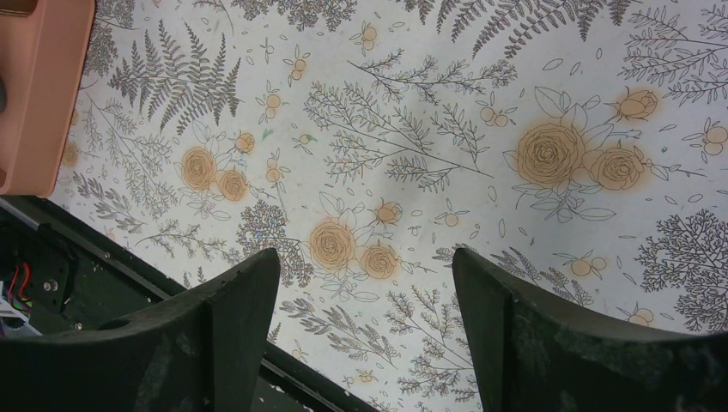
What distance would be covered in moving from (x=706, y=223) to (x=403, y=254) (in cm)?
18.8

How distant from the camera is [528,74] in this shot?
24.2 centimetres

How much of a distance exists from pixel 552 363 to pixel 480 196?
198mm

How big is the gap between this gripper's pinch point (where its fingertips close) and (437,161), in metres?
0.139

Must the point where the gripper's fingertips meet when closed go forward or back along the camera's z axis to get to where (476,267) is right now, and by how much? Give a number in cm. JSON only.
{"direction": "back", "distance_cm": 3.0}

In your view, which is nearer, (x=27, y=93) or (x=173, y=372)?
(x=173, y=372)

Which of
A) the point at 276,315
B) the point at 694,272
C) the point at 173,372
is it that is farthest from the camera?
the point at 276,315

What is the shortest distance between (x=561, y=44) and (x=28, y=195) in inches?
21.92

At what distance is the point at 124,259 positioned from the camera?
0.385 meters

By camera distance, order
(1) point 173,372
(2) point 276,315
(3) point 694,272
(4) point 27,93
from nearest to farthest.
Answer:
(1) point 173,372
(3) point 694,272
(2) point 276,315
(4) point 27,93

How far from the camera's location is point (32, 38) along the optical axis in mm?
371

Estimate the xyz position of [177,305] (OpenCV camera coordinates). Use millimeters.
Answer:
(-45, 23, 88)

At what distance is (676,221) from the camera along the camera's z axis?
0.223 meters

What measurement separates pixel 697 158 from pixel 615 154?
0.138 ft

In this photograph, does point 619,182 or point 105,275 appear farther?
point 105,275

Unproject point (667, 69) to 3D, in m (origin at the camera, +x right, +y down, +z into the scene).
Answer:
(0.178, -0.084, 0.218)

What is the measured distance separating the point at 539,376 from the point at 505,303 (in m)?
0.021

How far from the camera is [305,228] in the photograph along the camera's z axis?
307 mm

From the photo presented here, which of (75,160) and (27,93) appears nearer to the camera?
(27,93)

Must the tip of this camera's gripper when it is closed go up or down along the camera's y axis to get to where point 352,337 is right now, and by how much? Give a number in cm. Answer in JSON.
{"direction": "down", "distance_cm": 8.6}

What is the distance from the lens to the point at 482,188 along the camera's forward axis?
25.9 cm

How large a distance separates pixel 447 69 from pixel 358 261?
0.157 m

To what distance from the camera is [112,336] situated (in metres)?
0.061

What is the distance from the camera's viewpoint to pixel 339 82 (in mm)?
286

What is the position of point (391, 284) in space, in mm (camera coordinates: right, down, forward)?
(19, 57, 287)

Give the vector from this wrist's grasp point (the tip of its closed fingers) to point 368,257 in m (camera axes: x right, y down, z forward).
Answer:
(0.002, 0.019, 0.142)

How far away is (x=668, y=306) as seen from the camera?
229 mm
